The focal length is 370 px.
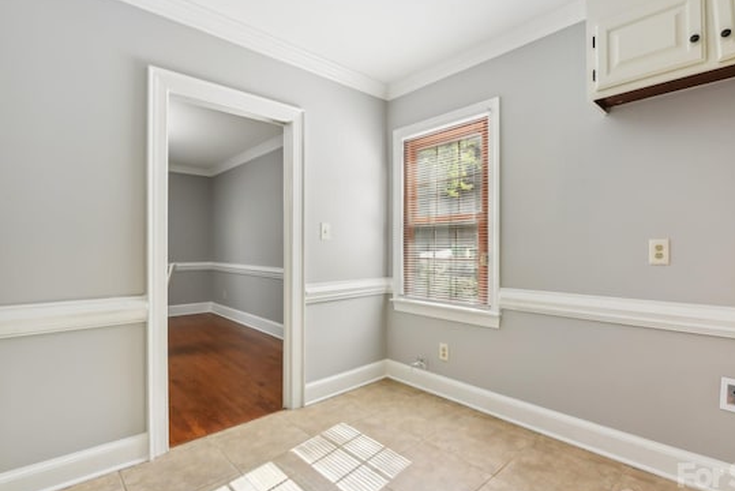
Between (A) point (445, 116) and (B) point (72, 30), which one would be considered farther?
(A) point (445, 116)

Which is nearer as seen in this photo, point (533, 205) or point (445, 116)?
point (533, 205)

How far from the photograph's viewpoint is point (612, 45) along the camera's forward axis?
1727 millimetres

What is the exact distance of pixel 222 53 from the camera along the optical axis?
7.85 feet

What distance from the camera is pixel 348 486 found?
1.81m

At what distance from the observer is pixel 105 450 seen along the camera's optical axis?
6.41ft

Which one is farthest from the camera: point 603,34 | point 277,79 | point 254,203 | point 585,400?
point 254,203

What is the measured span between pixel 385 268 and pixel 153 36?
2.24 metres

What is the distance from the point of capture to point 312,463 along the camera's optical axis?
2.01 metres

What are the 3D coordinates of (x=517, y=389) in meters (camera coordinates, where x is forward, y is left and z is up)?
(2.38, -0.98, -0.94)

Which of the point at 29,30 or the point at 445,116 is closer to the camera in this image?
the point at 29,30

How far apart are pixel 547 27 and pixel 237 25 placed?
1.91 meters

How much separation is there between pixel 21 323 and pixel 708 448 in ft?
10.7

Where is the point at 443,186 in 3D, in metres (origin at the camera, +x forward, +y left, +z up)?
(2.88, -0.60, 0.46)

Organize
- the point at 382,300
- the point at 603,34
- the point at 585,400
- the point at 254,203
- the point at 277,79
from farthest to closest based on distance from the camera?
the point at 254,203
the point at 382,300
the point at 277,79
the point at 585,400
the point at 603,34

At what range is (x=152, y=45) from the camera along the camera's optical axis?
214 cm

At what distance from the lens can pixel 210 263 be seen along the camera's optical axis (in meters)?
6.69

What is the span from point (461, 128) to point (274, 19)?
1437 millimetres

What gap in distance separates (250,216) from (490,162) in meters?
3.96

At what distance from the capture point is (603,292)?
2.00 meters

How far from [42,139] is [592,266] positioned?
2.87 metres

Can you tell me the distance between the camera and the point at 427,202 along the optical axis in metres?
3.00

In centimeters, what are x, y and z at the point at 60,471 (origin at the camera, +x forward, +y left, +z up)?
(184, 147, -109)
